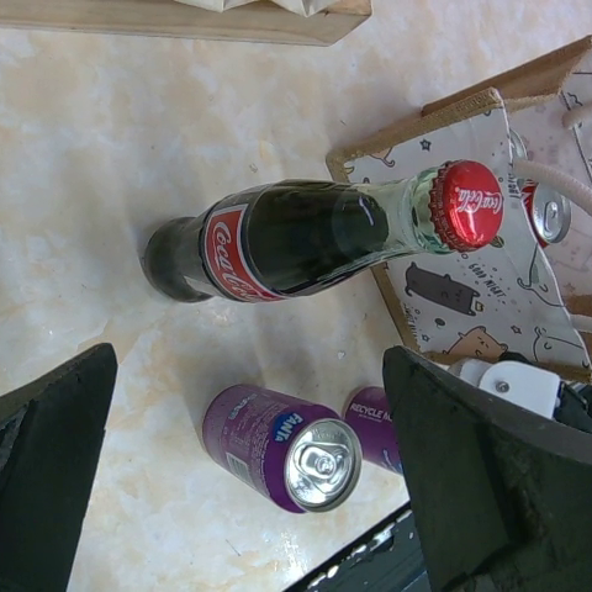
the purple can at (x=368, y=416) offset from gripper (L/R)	Right 9.5cm.
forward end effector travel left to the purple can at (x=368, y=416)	9.5cm.
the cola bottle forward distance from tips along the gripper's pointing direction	6.6cm.
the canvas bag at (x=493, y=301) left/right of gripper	Right.
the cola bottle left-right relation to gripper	Right.
